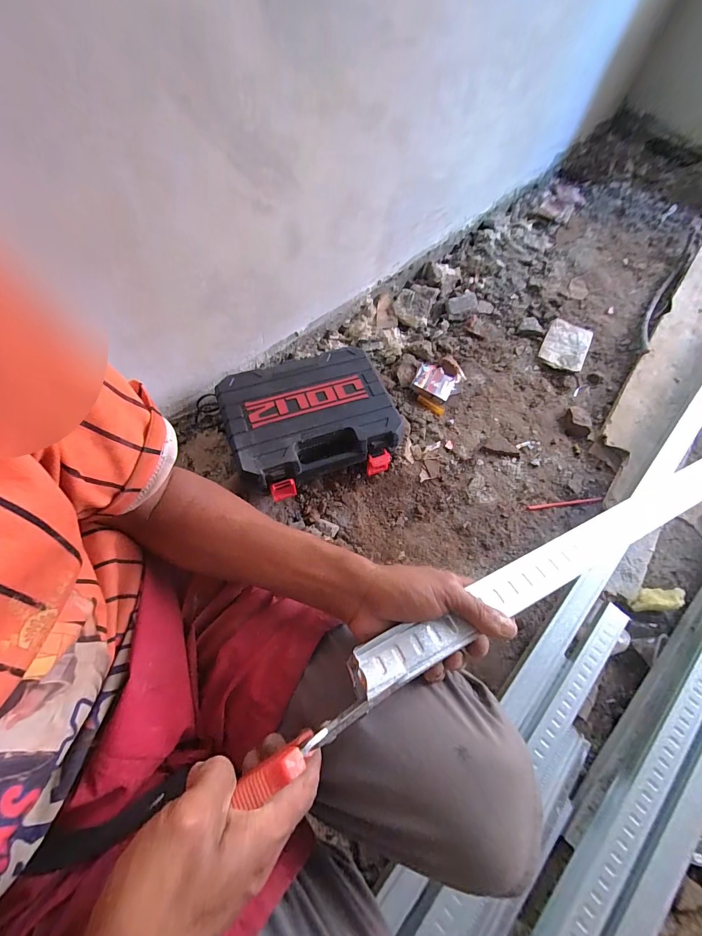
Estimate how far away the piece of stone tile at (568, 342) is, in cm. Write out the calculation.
Endpoints: (574, 325), (555, 370)
Actual size ≈ 12.0 cm
Apparent size = √((574 - 555)² + (370 - 325)²) = 49 px
Focal length ≈ 350 px
Depth = focal length · actual size / apparent size = 350 · 12.0 / 49 = 85.7 cm
